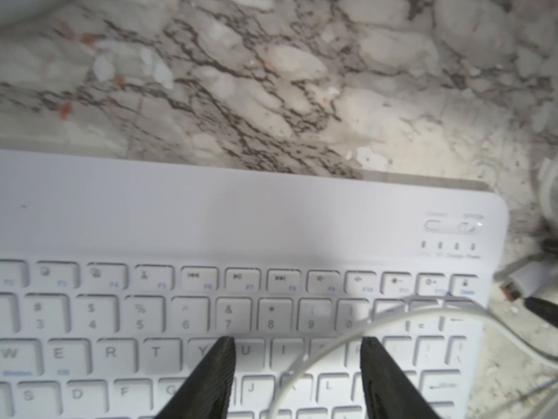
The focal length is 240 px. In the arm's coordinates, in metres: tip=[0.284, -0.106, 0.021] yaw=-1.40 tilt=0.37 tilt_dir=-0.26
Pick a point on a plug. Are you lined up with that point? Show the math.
Plug: at (529, 281)
Spot straight below the gripper: (292, 332)
Error right in the picture ~ 0.122 m
Error up in the picture ~ 0.013 m
Picture right, in the arm's axes = (cos(yaw), sin(yaw)) = (cos(-1.40), sin(-1.40)) = (0.170, -0.985)
Picture up, in the arm's axes = (-sin(yaw), cos(yaw)) = (0.985, 0.170)
Move = error right * picture right + error up * picture up = 0.122 * (0.170, -0.985) + 0.013 * (0.985, 0.170) = (0.034, -0.118) m
New position = tip + move = (0.284, -0.106) + (0.034, -0.118) = (0.318, -0.224) m
Length of the move = sqrt(0.034**2 + (-0.118)**2) = 0.123 m
Lined up (within 0.02 m)? 0.123 >= 0.02, so no
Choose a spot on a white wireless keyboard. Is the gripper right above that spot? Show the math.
White wireless keyboard: at (211, 224)
Spot straight below the gripper: (292, 332)
Error right in the picture ~ -0.032 m
Error up in the picture ~ 0.046 m
Picture right, in the arm's axes = (cos(yaw), sin(yaw)) = (cos(-1.40), sin(-1.40)) = (0.170, -0.985)
Picture up, in the arm's axes = (-sin(yaw), cos(yaw)) = (0.985, 0.170)
Move = error right * picture right + error up * picture up = -0.032 * (0.170, -0.985) + 0.046 * (0.985, 0.170) = (0.040, 0.039) m
New position = tip + move = (0.284, -0.106) + (0.040, 0.039) = (0.324, -0.067) m
Length of the move = sqrt(0.040**2 + 0.039**2) = 0.056 m
Lined up (within 0.02 m)? 0.056 >= 0.02, so no
